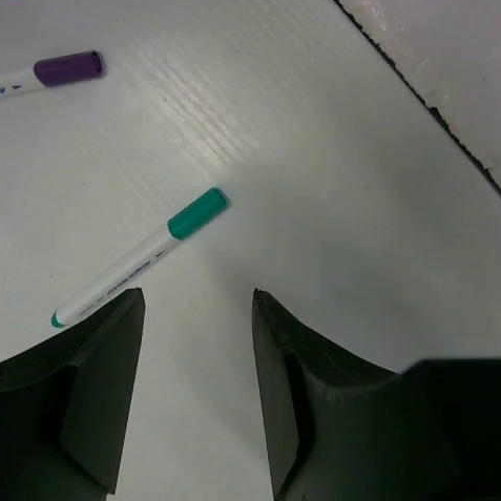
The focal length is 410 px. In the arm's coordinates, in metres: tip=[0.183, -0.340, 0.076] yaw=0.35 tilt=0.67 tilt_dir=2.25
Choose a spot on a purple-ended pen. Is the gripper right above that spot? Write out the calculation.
Purple-ended pen: at (51, 72)
Spot straight below the gripper: (232, 254)
Offset right in the image ≈ -0.089 m
Offset up in the image ≈ 0.091 m
Image right, in the arm's axes = (cos(yaw), sin(yaw)) = (cos(0.35), sin(0.35)) = (0.939, 0.343)
Image up, in the arm's axes = (-sin(yaw), cos(yaw)) = (-0.343, 0.939)
Move = offset right · image right + offset up · image up = -0.089 · (0.939, 0.343) + 0.091 · (-0.343, 0.939) = (-0.115, 0.055) m
Target = tip + move = (0.183, -0.340) + (-0.115, 0.055) = (0.068, -0.285) m
Length of the move = √((-0.115)² + 0.055²) = 0.127 m
Lined up (within 0.02 m)? 0.127 ≥ 0.02, so no
